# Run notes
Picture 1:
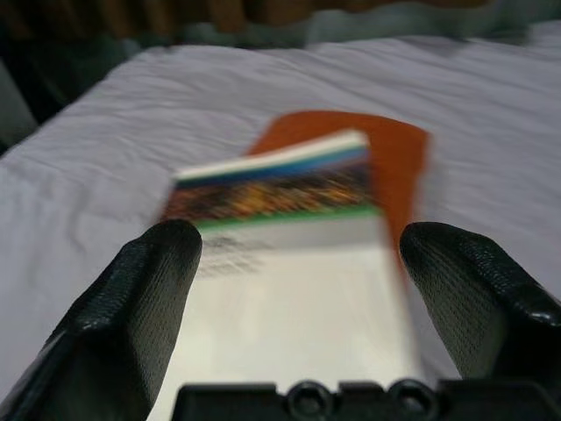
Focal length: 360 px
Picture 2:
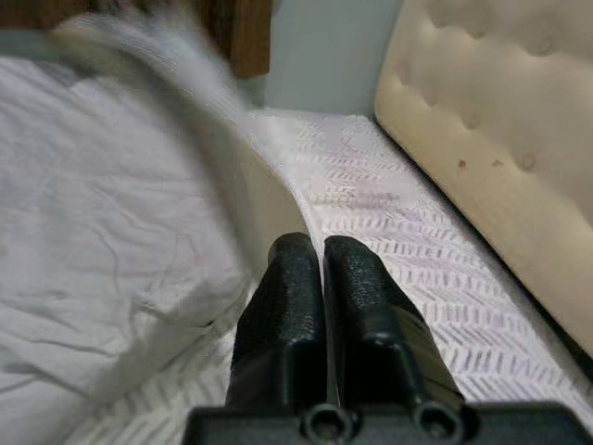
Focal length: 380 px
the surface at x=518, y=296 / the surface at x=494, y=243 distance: 8.7 cm
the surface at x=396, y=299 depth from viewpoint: 7.0 cm
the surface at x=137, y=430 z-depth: 33.6 cm
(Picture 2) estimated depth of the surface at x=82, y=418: 31.6 cm
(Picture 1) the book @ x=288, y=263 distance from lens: 25.2 cm
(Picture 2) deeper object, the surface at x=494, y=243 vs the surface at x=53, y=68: the surface at x=53, y=68
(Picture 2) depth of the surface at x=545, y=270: 50.3 cm
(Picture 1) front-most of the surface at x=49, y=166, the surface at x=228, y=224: the surface at x=228, y=224
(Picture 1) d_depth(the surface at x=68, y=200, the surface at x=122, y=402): 45.7 cm
